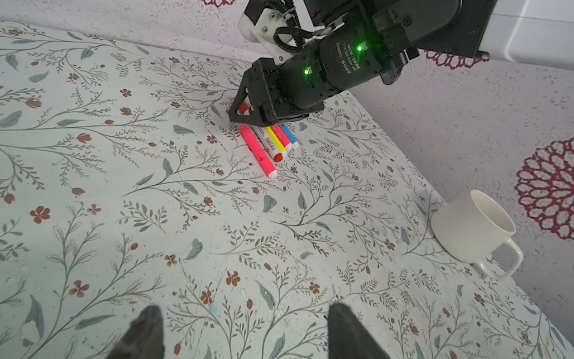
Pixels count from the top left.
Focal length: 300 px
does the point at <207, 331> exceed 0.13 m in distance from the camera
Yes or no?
Yes.

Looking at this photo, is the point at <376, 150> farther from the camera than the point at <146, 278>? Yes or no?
Yes.

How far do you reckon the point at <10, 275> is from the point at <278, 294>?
Looks like 0.25 m.

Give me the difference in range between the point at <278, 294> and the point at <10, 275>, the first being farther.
It's 0.12 m deeper.

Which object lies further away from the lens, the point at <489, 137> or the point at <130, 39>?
The point at <489, 137>.

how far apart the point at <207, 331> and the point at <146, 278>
0.07 m

